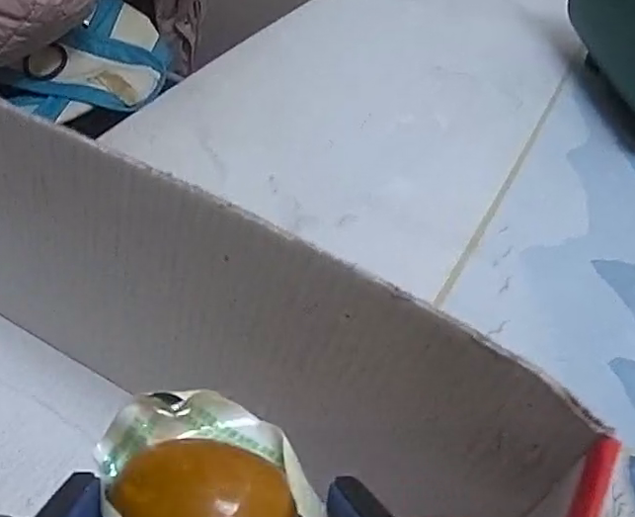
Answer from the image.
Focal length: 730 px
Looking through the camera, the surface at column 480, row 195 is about 40 cm away.
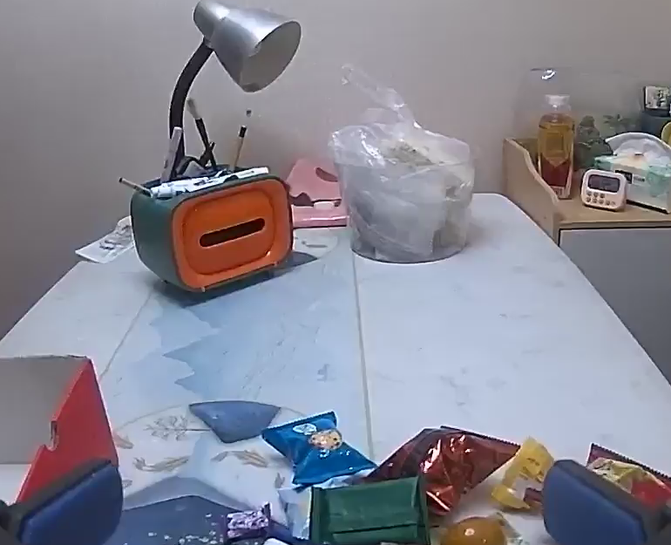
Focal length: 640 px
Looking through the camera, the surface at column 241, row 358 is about 70 cm away.
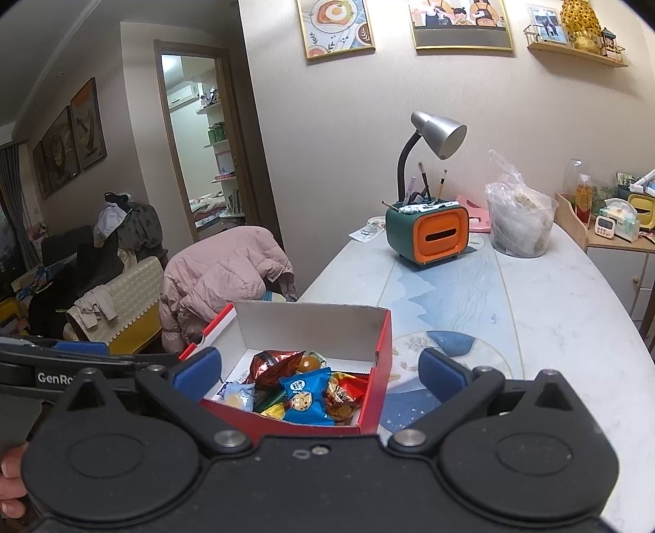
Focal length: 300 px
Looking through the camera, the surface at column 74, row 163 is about 195 cm away.
